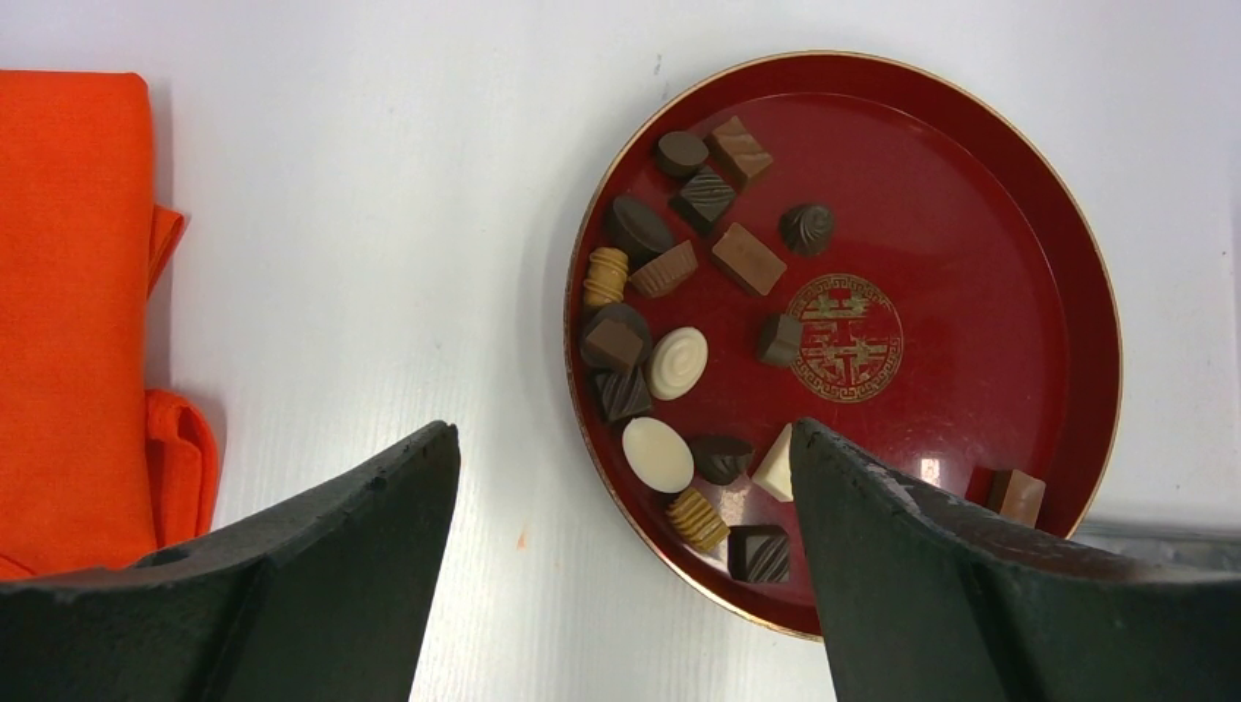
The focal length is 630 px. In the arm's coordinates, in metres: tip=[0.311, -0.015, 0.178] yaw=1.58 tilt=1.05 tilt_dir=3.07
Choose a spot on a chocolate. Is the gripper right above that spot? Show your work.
Chocolate: at (747, 262)
Going straight down, the gripper lands at: (581, 444)
Offset right in the image ≈ 0.083 m
Offset up in the image ≈ 0.090 m
Image right, in the arm's axes = (cos(yaw), sin(yaw)) = (cos(1.58), sin(1.58)) = (-0.009, 1.000)
Image up, in the arm's axes = (-sin(yaw), cos(yaw)) = (-1.000, -0.009)
Move = offset right × image right + offset up × image up = 0.083 × (-0.009, 1.000) + 0.090 × (-1.000, -0.009) = (-0.091, 0.082) m
Target = tip + move = (0.311, -0.015) + (-0.091, 0.082) = (0.220, 0.067) m
Length of the move = √((-0.091)² + 0.082²) = 0.122 m
Lined up (within 0.02 m)? 0.122 ≥ 0.02, so no
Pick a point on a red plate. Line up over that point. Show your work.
Red plate: at (954, 369)
Going straight down, the gripper lands at: (581, 444)
Offset right in the image ≈ 0.206 m
Offset up in the image ≈ 0.041 m
Image right, in the arm's axes = (cos(yaw), sin(yaw)) = (cos(1.58), sin(1.58)) = (-0.009, 1.000)
Image up, in the arm's axes = (-sin(yaw), cos(yaw)) = (-1.000, -0.009)
Move = offset right × image right + offset up × image up = 0.206 × (-0.009, 1.000) + 0.041 × (-1.000, -0.009) = (-0.043, 0.206) m
Target = tip + move = (0.311, -0.015) + (-0.043, 0.206) = (0.268, 0.191) m
Length of the move = √((-0.043)² + 0.206²) = 0.210 m
Lined up to begin with (within 0.02 m)? 0.210 ≥ 0.02, so no
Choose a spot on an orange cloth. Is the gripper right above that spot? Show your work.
Orange cloth: at (110, 461)
Going straight down, the gripper lands at: (581, 444)
Offset right in the image ≈ -0.196 m
Offset up in the image ≈ -0.006 m
Image right, in the arm's axes = (cos(yaw), sin(yaw)) = (cos(1.58), sin(1.58)) = (-0.009, 1.000)
Image up, in the arm's axes = (-sin(yaw), cos(yaw)) = (-1.000, -0.009)
Move = offset right × image right + offset up × image up = -0.196 × (-0.009, 1.000) + (-0.006) × (-1.000, -0.009) = (0.008, -0.196) m
Target = tip + move = (0.311, -0.015) + (0.008, -0.196) = (0.319, -0.211) m
Length of the move = √(0.008² + (-0.196)²) = 0.196 m
Lined up (within 0.02 m)? 0.196 ≥ 0.02, so no
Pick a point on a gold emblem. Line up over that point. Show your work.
Gold emblem: at (846, 364)
Going straight down, the gripper lands at: (581, 444)
Offset right in the image ≈ 0.141 m
Offset up in the image ≈ 0.042 m
Image right, in the arm's axes = (cos(yaw), sin(yaw)) = (cos(1.58), sin(1.58)) = (-0.009, 1.000)
Image up, in the arm's axes = (-sin(yaw), cos(yaw)) = (-1.000, -0.009)
Move = offset right × image right + offset up × image up = 0.141 × (-0.009, 1.000) + 0.042 × (-1.000, -0.009) = (-0.043, 0.141) m
Target = tip + move = (0.311, -0.015) + (-0.043, 0.141) = (0.268, 0.126) m
Length of the move = √((-0.043)² + 0.141²) = 0.147 m
Lined up to begin with (within 0.02 m)? 0.147 ≥ 0.02, so no
